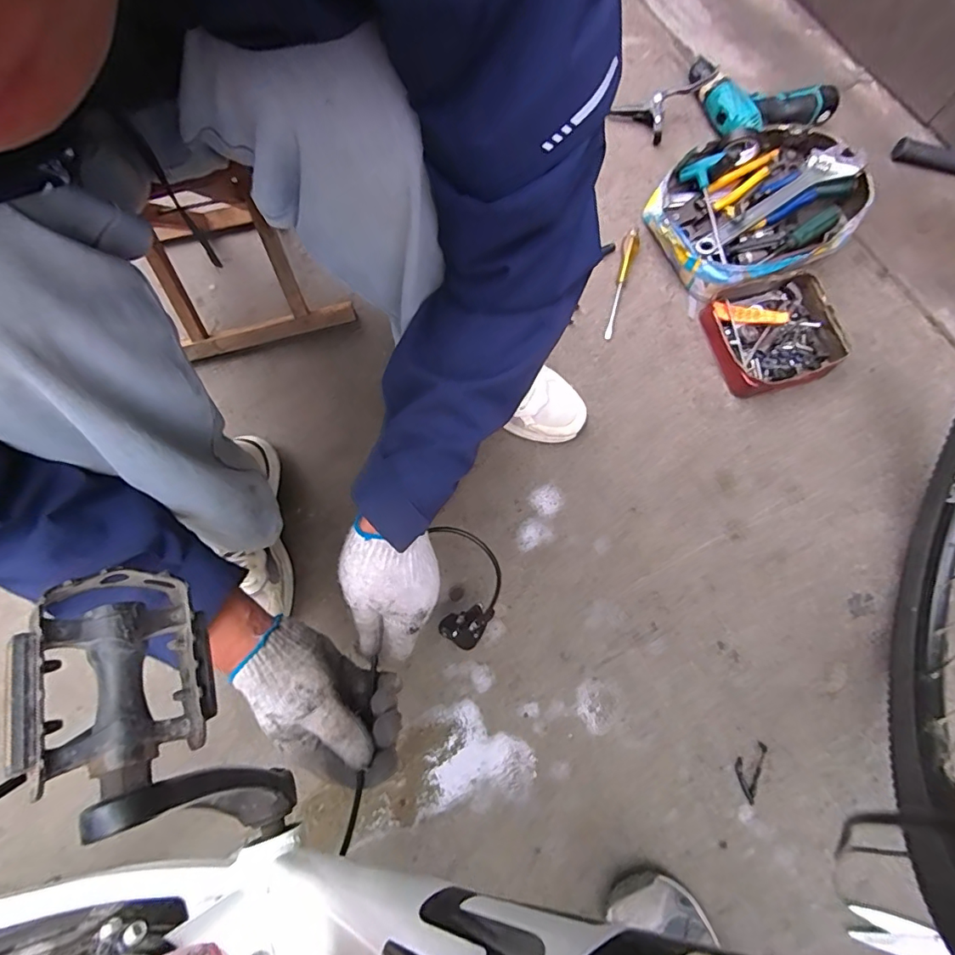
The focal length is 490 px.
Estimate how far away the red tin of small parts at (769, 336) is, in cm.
72.4
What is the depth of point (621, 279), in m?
0.759
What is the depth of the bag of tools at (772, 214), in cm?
76.3
